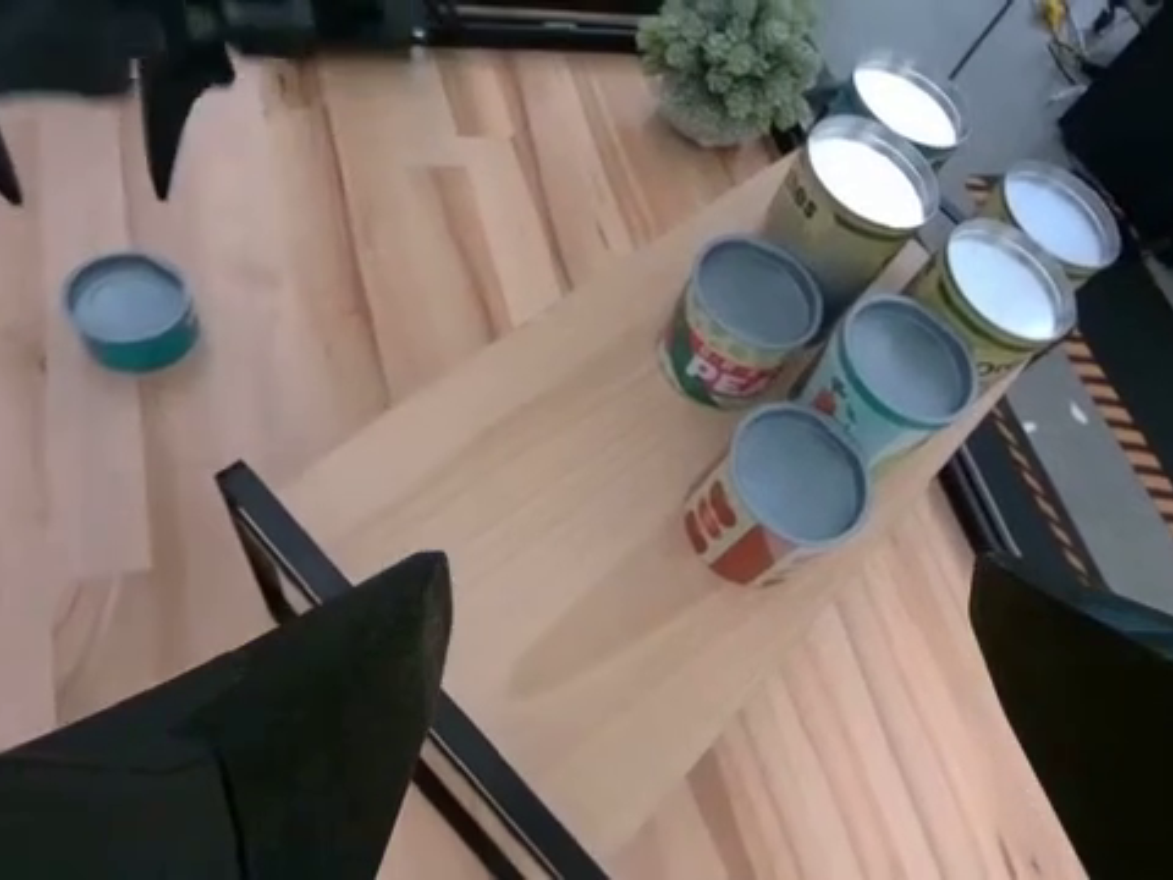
[request] Someone meant to say 'the right one' of the teal-sided can at pixel <125, 292> and the tomato-labelled can at pixel <778, 504>, as the camera sees them, but said 'the left one' by mistake. Which did they intend, the tomato-labelled can at pixel <778, 504> or the teal-sided can at pixel <125, 292>?
[reply] The tomato-labelled can
[request] Is it untrue that the tomato-labelled can at pixel <778, 504> is not left of the teal-sided can at pixel <125, 292>?
[reply] No
